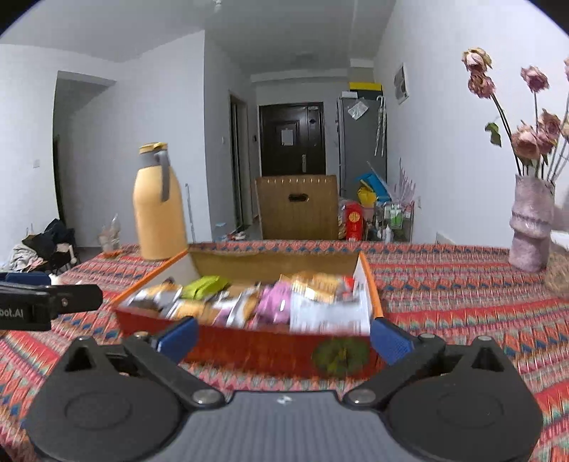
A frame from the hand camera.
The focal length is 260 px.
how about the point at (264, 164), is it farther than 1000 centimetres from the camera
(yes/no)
No

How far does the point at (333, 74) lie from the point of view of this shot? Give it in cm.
Somewhere near 361 centimetres.

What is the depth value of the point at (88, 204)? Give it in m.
Roughly 2.99 metres from the viewpoint.

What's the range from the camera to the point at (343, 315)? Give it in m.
I'd estimate 0.25 metres.

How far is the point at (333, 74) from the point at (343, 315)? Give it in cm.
Estimated: 464 centimetres.

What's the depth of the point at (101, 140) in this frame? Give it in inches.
About 104 inches from the camera.

